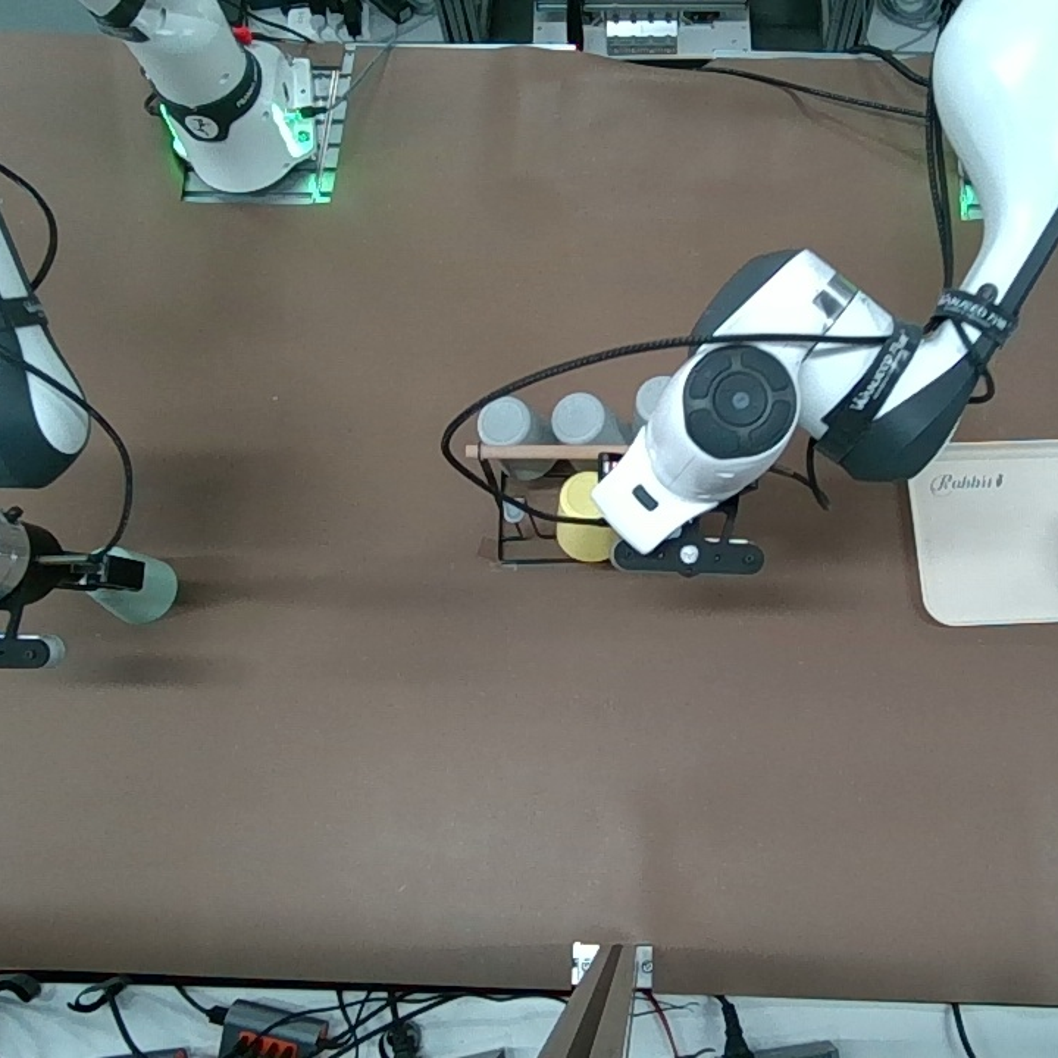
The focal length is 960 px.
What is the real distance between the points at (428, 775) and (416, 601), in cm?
19.4
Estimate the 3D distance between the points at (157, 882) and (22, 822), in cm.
16.2
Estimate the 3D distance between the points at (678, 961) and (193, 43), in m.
1.12
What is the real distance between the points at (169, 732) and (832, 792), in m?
0.72
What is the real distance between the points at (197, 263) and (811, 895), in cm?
107.0
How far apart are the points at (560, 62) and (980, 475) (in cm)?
80.1
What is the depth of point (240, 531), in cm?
112.0
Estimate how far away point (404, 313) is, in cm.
121.4
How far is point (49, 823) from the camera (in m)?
1.01
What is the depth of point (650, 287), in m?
1.23
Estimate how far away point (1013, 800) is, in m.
1.02
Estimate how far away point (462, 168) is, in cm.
128.5
